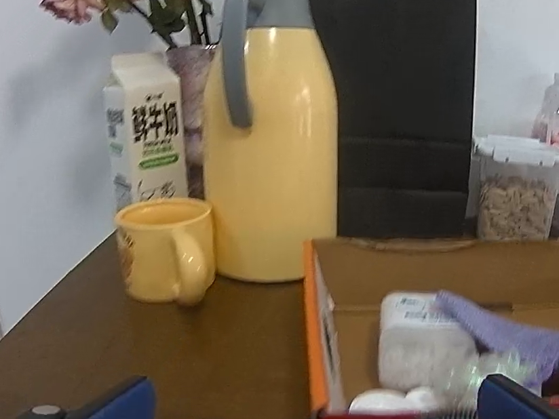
Q1. nearer the camera? the yellow mug located at (164, 247) or the milk carton located at (147, 134)
A1. yellow mug

Q2. Which one is more distant from the lens: the white pack located at (416, 337) or the black paper bag located at (401, 107)?
A2. black paper bag

Q3. Tell me which of the cereal jar located at (513, 196) and the yellow jug located at (271, 141) sits nearer to the lens.
A3. yellow jug

Q4. Before I do anything, I need to know how wide the yellow mug located at (164, 247) is. In millimetres, please.
A4. 93

